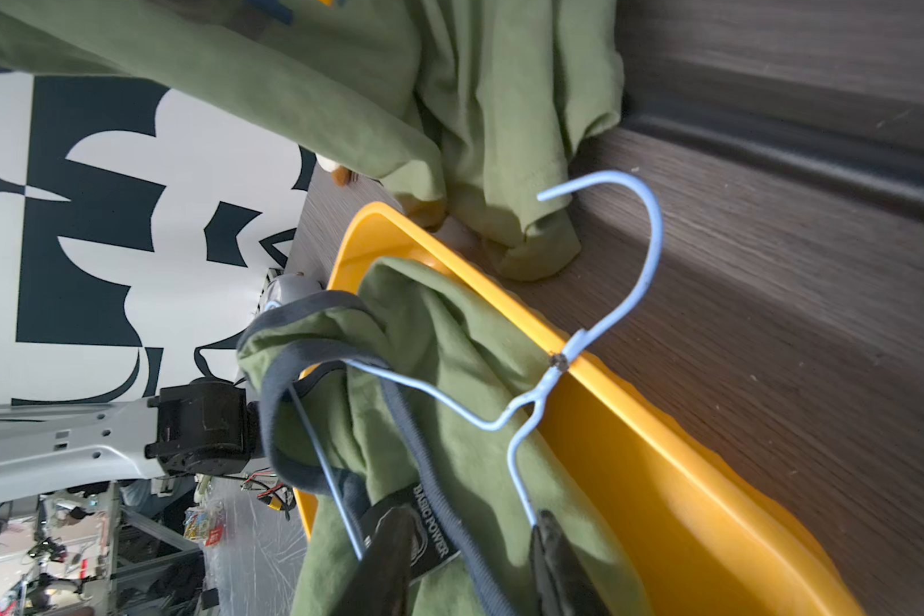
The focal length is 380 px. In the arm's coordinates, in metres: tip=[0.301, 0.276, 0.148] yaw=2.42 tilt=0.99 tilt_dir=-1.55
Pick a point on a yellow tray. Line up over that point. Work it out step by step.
Yellow tray: at (742, 581)
Going straight down, the gripper lands at: (676, 465)
Error right in the picture ≈ 0.024 m
Error up in the picture ≈ -0.038 m
Picture right, in the arm's axes = (cos(yaw), sin(yaw)) = (cos(2.42), sin(2.42)) = (-0.751, 0.661)
Picture up, in the arm's axes = (-sin(yaw), cos(yaw)) = (-0.661, -0.751)
Move = error right * picture right + error up * picture up = 0.024 * (-0.751, 0.661) + (-0.038) * (-0.661, -0.751) = (0.007, 0.044) m
New position = tip + move = (0.301, 0.276) + (0.007, 0.044) = (0.308, 0.320) m
Length of the move = sqrt(0.007^2 + 0.044^2) = 0.045 m
Lined up already (within 0.02 m)? 0.045 >= 0.02, so no
